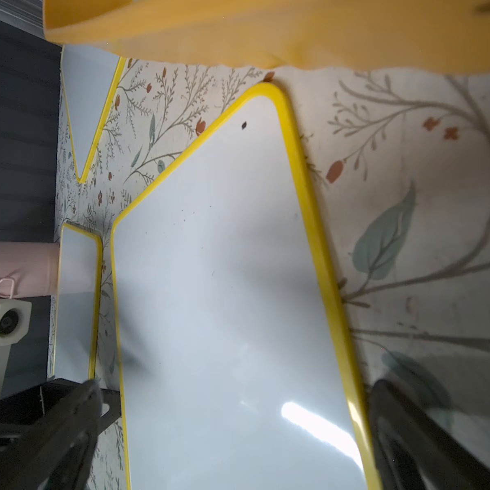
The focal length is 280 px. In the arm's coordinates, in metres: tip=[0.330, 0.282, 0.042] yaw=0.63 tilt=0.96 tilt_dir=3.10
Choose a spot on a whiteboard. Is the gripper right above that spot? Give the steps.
Whiteboard: pixel (237, 414)
Where the gripper would land: (298, 371)
Offset right in the picture ≈ -0.038 m
Offset up in the picture ≈ -0.030 m
Picture right, in the arm's axes = (cos(yaw), sin(yaw)) = (cos(0.63), sin(0.63)) = (0.808, 0.589)
Picture up, in the arm's axes = (-sin(yaw), cos(yaw)) = (-0.589, 0.808)
Move = offset right × picture right + offset up × picture up = -0.038 × (0.808, 0.589) + (-0.030) × (-0.589, 0.808) = (-0.013, -0.047) m
New position = tip + move = (0.330, 0.282) + (-0.013, -0.047) = (0.317, 0.235) m
Length of the move = √((-0.013)² + (-0.047)²) = 0.049 m
Lined up (within 0.02 m)? 0.049 ≥ 0.02, so no
